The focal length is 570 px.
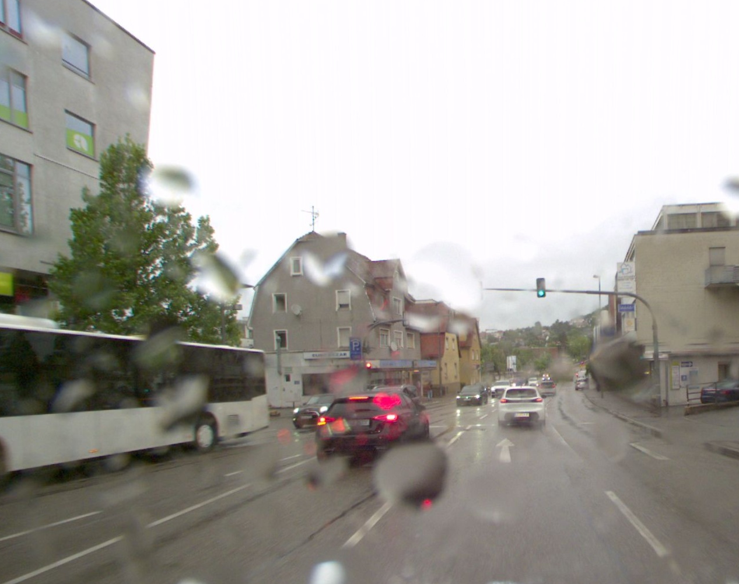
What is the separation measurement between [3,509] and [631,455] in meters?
10.3

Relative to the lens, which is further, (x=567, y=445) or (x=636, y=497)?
(x=567, y=445)

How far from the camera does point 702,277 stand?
31999mm

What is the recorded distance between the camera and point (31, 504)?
31.2 feet

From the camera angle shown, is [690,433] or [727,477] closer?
[727,477]

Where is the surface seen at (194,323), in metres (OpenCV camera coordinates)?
(-7.18, 1.53, 27.36)

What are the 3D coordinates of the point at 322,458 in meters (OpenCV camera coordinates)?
(-0.83, 3.15, 11.06)

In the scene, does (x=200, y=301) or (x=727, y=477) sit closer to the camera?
(x=727, y=477)

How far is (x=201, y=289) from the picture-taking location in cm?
2907

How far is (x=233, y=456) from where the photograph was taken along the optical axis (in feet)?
47.8

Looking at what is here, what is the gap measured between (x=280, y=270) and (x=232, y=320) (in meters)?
20.4

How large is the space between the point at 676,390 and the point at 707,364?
2.47 meters

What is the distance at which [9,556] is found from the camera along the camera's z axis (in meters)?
6.17

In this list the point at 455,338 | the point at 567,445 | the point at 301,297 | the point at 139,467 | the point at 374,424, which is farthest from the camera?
the point at 455,338

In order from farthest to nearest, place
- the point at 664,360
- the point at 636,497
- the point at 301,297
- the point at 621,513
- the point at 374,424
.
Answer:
1. the point at 301,297
2. the point at 664,360
3. the point at 374,424
4. the point at 636,497
5. the point at 621,513

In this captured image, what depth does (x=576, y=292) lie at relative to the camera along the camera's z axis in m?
27.8

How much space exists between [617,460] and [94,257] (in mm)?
21684

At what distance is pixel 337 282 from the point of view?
4643cm

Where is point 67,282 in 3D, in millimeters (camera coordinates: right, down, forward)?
(-11115, -89, 25876)

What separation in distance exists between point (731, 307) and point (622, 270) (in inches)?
284

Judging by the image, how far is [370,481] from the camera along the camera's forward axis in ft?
29.7

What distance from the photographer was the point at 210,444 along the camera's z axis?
632 inches

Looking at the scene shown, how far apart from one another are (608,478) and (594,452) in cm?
318
